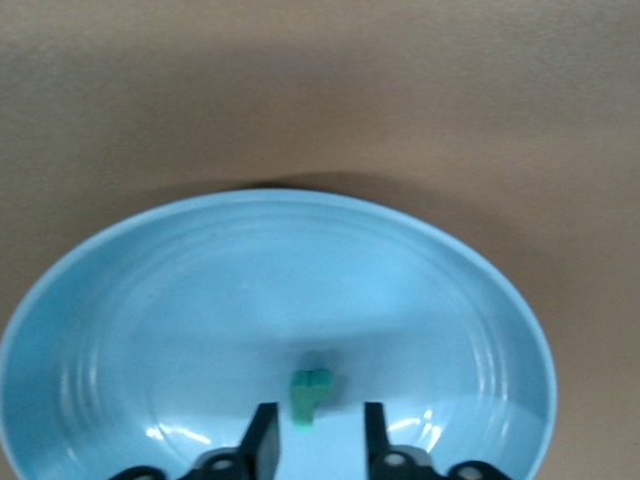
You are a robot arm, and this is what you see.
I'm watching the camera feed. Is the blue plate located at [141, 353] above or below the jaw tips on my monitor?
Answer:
Above
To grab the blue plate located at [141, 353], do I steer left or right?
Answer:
Left!
